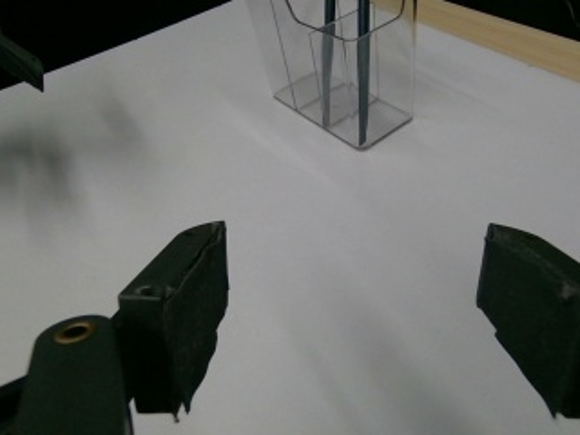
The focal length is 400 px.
Seen from the camera, which is farther off, the point at (524, 82) or the point at (522, 193)? the point at (524, 82)
In this picture, how far from the camera is the point at (321, 156) (mm)? 302 millimeters
Report the depth difference of the point at (118, 86) with respect to the point at (383, 240). Measure in mm. 216 millimeters
camera to the point at (386, 381) distance pls
Measure in mm. 184 millimeters
How far away from the viewer does the point at (444, 135) sit (mm)? 292 millimeters
Give an estimate of the distance between the point at (524, 82) and the point at (522, 193). Measure in mm. 135 millimeters
How distant is the point at (386, 381) from the point at (444, 135) (mm)? 191 millimeters
